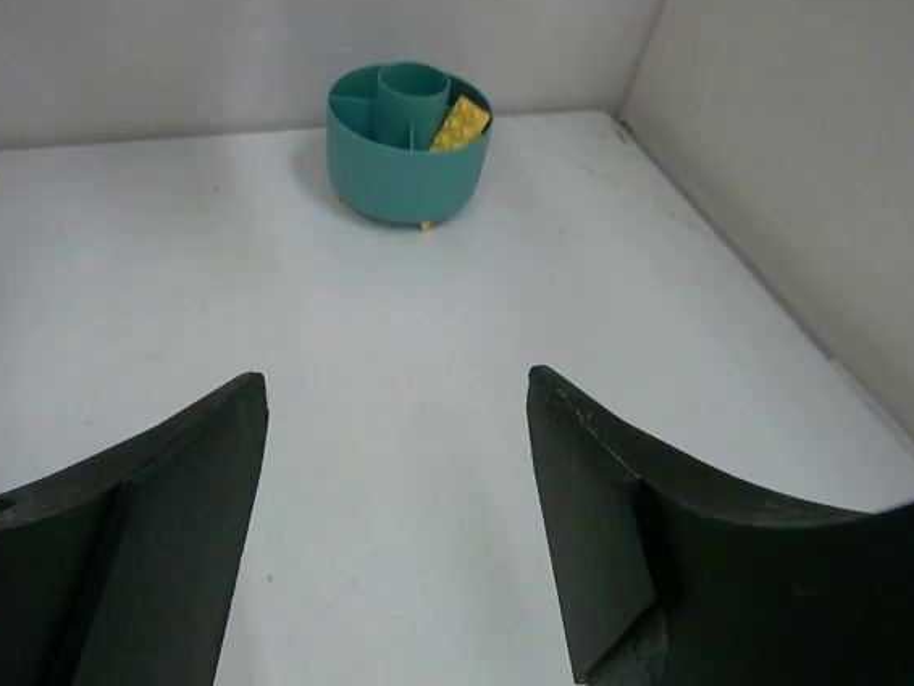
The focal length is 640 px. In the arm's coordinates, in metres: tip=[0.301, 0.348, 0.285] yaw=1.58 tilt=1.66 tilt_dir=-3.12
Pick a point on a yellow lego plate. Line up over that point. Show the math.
Yellow lego plate: pixel (462, 125)
Spot straight below the gripper: below the image
Gap right in the image ≈ 0.064 m
Gap up in the image ≈ 0.399 m
Image right, in the arm's axes = (cos(yaw), sin(yaw)) = (cos(1.58), sin(1.58)) = (-0.009, 1.000)
Image up, in the arm's axes = (-sin(yaw), cos(yaw)) = (-1.000, -0.009)
Move = gap right * image right + gap up * image up = 0.064 * (-0.009, 1.000) + 0.399 * (-1.000, -0.009) = (-0.400, 0.060) m
Goal = tip + move = (0.301, 0.348) + (-0.400, 0.060) = (-0.099, 0.408) m
Distance to move = sqrt((-0.400)^2 + 0.060^2) = 0.404 m
Lined up already (within 0.02 m)? 0.404 >= 0.02, so no
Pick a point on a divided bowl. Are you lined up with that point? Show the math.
Divided bowl: pixel (385, 189)
Spot straight below the gripper: below the image
Gap right in the image ≈ 0.004 m
Gap up in the image ≈ 0.363 m
Image right, in the arm's axes = (cos(yaw), sin(yaw)) = (cos(1.58), sin(1.58)) = (-0.009, 1.000)
Image up, in the arm's axes = (-sin(yaw), cos(yaw)) = (-1.000, -0.009)
Move = gap right * image right + gap up * image up = 0.004 * (-0.009, 1.000) + 0.363 * (-1.000, -0.009) = (-0.363, 0.001) m
Goal = tip + move = (0.301, 0.348) + (-0.363, 0.001) = (-0.062, 0.349) m
Distance to move = sqrt((-0.363)^2 + 0.001^2) = 0.363 m
Lined up (within 0.02 m)? 0.363 >= 0.02, so no
